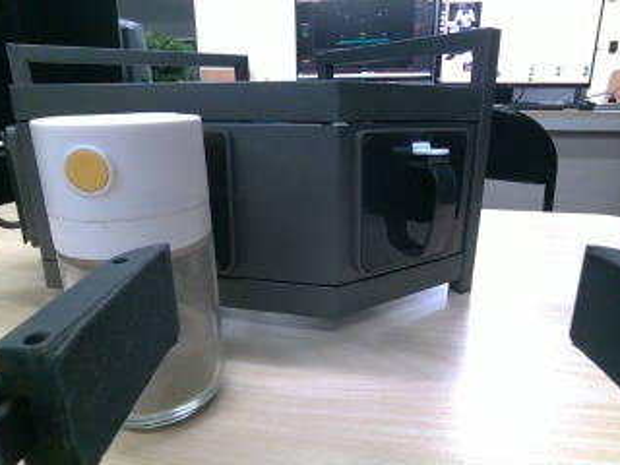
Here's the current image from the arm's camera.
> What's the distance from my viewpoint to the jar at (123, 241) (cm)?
15.9
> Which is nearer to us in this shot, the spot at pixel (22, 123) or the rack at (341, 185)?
rack at (341, 185)
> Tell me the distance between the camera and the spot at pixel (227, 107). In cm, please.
23.1
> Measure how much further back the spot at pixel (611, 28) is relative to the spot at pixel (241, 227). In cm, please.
352.2
